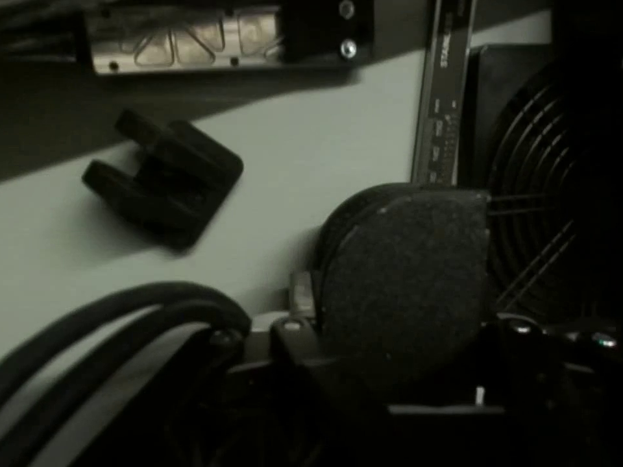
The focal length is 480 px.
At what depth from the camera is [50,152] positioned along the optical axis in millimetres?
159

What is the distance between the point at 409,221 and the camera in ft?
0.42

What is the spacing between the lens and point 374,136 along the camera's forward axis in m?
0.19

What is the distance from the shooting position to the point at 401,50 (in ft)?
0.59

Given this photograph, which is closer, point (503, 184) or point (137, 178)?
point (137, 178)

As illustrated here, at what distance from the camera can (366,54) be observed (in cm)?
16.4

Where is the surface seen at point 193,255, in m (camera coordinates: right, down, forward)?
(-0.045, 0.008, 0.181)

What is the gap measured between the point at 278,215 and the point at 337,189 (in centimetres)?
2.5

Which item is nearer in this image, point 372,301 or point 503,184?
point 372,301

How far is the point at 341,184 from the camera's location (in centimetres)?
18.8

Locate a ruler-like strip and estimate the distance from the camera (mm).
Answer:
[444, 91], 185 mm

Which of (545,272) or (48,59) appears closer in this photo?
(48,59)

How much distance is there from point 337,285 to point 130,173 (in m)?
0.09

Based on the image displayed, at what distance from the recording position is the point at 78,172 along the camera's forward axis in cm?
16.3

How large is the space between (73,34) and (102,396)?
0.440ft

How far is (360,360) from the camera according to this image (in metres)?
0.14

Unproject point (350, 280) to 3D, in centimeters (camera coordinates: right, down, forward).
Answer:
(1.1, 1.3, 13.0)

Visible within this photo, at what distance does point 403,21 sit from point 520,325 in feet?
0.38
